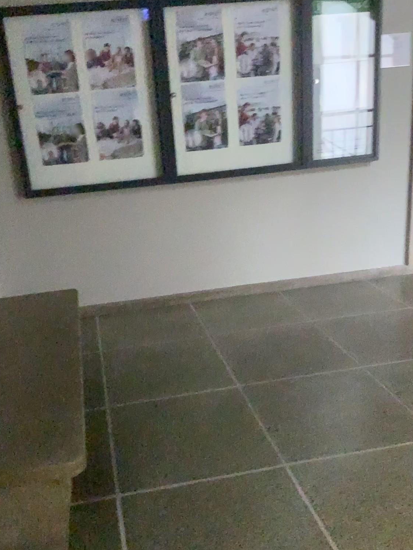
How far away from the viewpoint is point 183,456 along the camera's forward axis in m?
2.44

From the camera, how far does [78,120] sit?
3.78m

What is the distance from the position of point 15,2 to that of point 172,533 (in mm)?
3116

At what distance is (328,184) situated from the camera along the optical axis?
4306 mm

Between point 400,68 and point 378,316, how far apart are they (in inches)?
69.2

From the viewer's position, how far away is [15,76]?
3613mm

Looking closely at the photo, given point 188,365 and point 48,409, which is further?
point 188,365

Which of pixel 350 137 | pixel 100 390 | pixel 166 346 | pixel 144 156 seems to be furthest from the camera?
pixel 350 137

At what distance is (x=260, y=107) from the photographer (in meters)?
4.03

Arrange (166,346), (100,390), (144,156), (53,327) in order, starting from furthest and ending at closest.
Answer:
(144,156), (166,346), (100,390), (53,327)

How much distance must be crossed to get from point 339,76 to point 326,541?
3.14 metres

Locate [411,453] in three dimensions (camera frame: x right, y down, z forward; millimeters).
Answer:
(831, 725, 2387)

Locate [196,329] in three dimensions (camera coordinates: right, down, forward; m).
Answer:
(-0.06, 0.35, 3.77)

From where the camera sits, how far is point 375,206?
4.42 m

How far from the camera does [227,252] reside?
427 centimetres

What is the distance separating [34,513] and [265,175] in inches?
114

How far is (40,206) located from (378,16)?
259 centimetres

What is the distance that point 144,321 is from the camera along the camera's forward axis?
3.97 meters

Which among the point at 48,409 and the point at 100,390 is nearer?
the point at 48,409

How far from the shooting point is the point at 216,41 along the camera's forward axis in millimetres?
3844

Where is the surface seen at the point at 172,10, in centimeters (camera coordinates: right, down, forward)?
(-22, -165, 372)

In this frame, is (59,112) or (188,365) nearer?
(188,365)

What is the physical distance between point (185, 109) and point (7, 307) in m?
1.78
